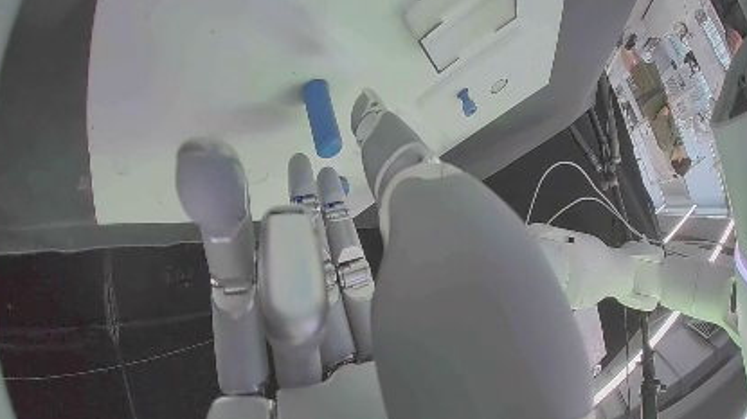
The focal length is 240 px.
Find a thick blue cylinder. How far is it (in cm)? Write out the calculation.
Pixel: (321, 117)
Edge pixels: (313, 79), (331, 155)
Apparent span = sqrt((331 - 313)^2 + (155 - 79)^2) = 78 px
Actual span: about 4.4 cm
Distance from the camera = focal length * actual span / apparent span = 240 * 4.4 / 78 = 13.5 cm
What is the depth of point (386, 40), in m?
0.144
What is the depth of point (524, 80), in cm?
25.9
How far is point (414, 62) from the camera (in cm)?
17.2
